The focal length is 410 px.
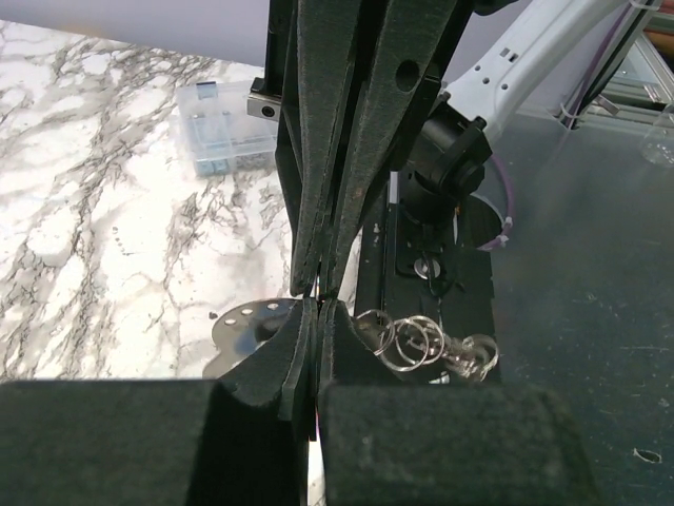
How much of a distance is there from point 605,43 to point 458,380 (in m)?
0.538

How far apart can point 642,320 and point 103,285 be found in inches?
23.33

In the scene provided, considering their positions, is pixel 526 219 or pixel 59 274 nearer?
pixel 59 274

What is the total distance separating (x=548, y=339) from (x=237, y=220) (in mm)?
371

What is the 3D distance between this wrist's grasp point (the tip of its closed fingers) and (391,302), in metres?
0.307

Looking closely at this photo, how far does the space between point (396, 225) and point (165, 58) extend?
470 millimetres

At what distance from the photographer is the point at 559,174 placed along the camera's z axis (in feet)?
1.982

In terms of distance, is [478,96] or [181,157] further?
[181,157]

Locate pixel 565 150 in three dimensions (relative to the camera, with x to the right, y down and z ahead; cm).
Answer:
(35.1, -16.9, 64.1)

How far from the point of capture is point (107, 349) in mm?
378

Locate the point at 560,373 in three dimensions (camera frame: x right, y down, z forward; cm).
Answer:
(22.6, 11.9, 42.0)

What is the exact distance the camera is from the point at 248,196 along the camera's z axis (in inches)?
19.95

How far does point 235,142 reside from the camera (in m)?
0.497

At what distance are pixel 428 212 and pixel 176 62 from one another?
47.8cm

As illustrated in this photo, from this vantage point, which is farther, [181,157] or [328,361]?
[181,157]

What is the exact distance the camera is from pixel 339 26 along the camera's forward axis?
124 mm

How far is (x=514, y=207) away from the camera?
1.811 ft

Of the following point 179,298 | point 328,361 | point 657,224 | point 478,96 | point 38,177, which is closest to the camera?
point 328,361

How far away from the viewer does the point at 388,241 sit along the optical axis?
1.630 feet

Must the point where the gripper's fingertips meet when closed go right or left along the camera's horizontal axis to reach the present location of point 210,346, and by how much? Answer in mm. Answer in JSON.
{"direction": "left", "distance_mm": 117}

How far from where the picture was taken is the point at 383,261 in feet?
1.574

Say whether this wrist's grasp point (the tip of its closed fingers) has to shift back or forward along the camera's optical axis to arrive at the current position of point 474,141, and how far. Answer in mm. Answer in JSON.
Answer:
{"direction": "forward", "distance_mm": 241}

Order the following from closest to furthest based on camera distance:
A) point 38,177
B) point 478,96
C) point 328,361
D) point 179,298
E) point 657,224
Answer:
point 328,361, point 478,96, point 179,298, point 38,177, point 657,224

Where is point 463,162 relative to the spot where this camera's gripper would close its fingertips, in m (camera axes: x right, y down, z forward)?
(0.128, -0.112, 0.255)

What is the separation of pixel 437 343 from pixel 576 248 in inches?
9.73

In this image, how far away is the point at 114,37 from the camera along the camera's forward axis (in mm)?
687

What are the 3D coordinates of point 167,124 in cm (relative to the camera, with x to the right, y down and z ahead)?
(-23.7, -18.3, 56.3)
